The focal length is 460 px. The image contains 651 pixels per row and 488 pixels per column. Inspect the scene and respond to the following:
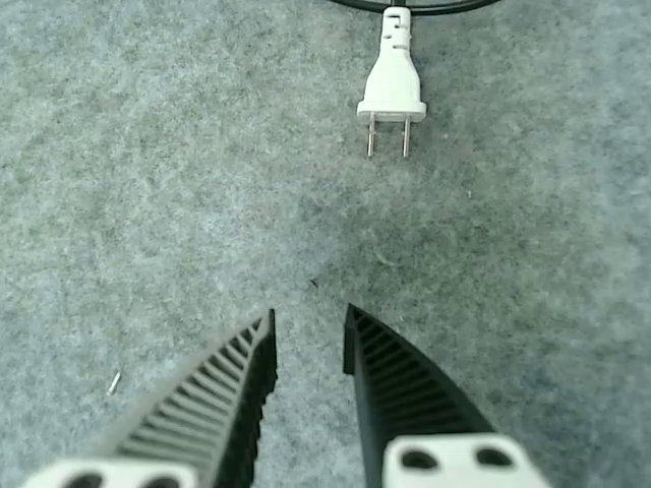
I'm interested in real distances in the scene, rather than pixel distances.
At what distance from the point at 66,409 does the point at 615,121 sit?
0.183 meters

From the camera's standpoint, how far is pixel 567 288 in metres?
0.136

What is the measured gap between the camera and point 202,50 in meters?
0.142

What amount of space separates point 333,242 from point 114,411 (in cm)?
8.2

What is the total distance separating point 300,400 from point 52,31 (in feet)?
0.448

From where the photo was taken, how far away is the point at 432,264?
5.42 inches

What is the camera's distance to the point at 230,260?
140mm

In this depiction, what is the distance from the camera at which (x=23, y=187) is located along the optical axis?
0.145 metres

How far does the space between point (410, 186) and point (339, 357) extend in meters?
0.055

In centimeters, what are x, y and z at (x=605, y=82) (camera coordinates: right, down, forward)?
(8.3, -4.5, 13.3)

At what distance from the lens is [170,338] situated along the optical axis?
139 mm

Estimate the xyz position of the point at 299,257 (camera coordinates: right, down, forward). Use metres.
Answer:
(-0.005, 0.006, 0.140)

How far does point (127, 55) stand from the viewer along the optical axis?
143 millimetres

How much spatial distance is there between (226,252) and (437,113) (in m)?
0.076

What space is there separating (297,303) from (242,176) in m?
0.042

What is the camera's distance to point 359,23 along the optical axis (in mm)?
139

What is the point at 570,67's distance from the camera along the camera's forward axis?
0.440 ft

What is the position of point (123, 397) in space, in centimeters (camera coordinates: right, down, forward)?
(-5.7, 4.7, 13.9)
